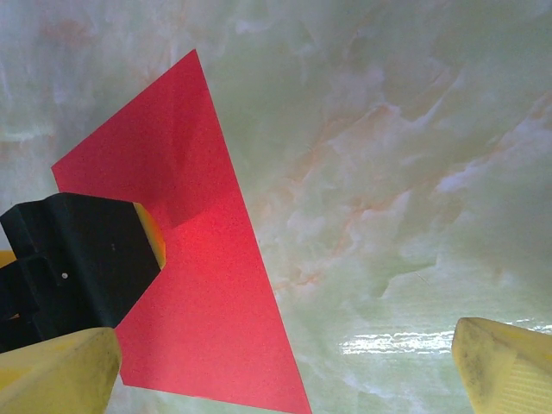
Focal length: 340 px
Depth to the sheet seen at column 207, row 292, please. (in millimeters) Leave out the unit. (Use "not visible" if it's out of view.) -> 200
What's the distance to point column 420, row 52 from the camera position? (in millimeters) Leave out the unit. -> 112
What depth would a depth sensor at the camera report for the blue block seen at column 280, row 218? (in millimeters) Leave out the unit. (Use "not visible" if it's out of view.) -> not visible
